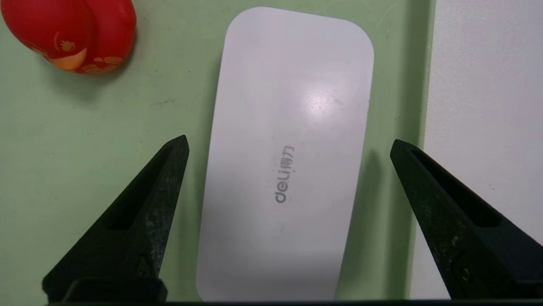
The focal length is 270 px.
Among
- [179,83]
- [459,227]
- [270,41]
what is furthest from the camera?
[179,83]

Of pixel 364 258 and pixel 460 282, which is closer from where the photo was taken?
pixel 460 282

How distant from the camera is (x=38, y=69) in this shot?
0.431 feet

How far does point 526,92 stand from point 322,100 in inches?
4.60

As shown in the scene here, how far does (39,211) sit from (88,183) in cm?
2.9

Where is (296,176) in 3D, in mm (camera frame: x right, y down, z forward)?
(10, 8, 107)

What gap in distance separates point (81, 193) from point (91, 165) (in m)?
0.015

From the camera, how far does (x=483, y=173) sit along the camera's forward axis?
5.62 inches

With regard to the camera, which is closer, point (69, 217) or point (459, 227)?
point (459, 227)

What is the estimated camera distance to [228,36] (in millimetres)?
107

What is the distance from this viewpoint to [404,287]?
0.456 feet

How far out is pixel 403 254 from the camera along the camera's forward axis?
14.0cm

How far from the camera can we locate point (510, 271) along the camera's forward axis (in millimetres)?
63

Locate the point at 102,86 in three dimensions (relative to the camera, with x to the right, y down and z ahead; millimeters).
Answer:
(-83, -33, 133)

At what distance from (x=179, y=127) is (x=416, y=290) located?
6.01 inches

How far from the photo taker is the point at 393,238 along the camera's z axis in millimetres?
142

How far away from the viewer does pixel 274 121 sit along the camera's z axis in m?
0.106
